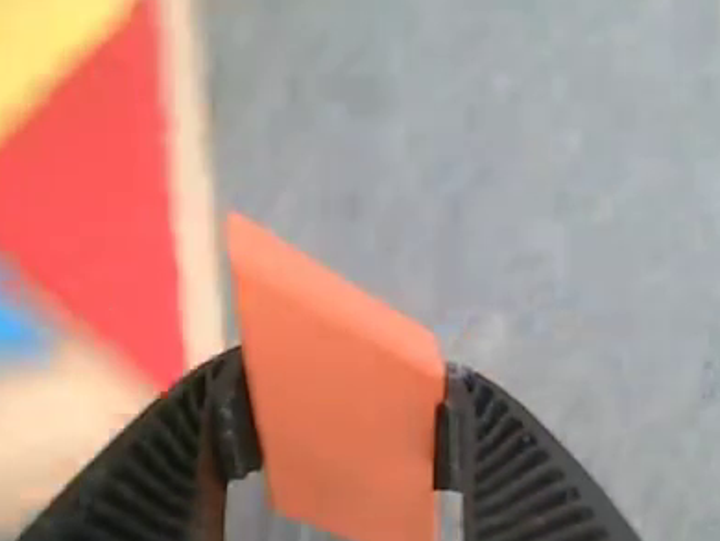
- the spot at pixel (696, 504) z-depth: 30.3 centimeters
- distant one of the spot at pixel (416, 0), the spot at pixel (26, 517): the spot at pixel (416, 0)
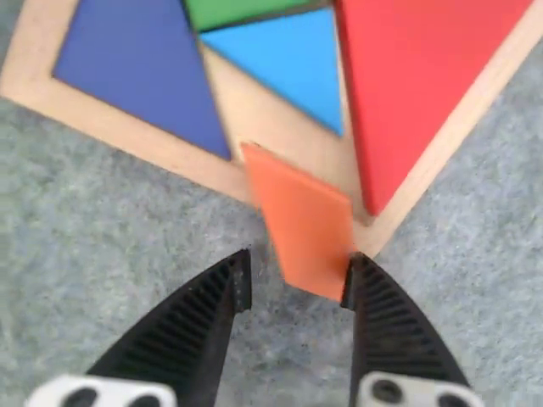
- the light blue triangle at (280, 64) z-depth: 10.3 centimeters
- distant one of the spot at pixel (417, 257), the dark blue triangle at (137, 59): the spot at pixel (417, 257)
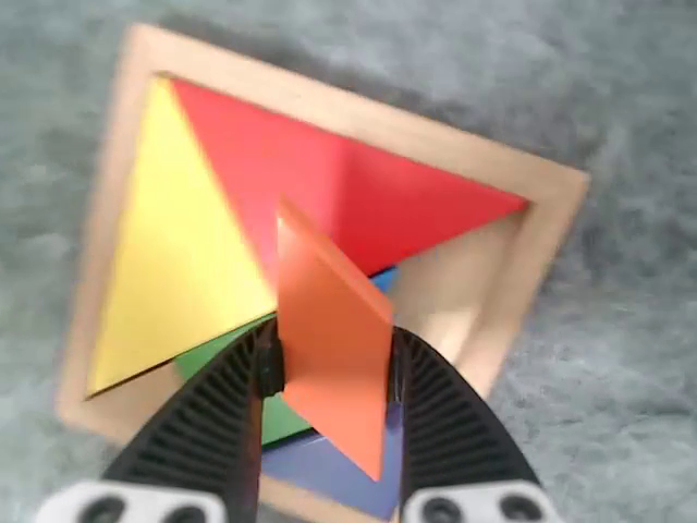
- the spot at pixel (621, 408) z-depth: 13.7 centimeters
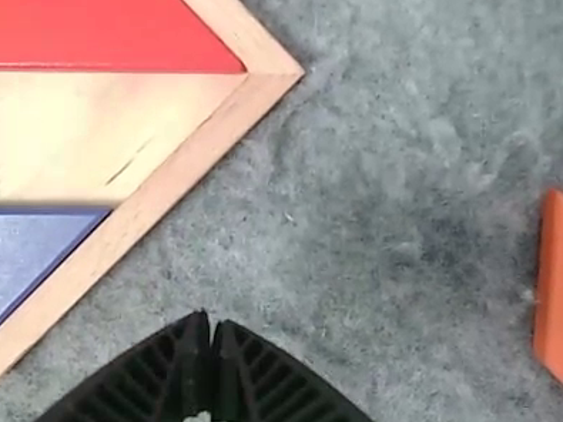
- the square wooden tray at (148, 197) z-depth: 16.8 centimeters
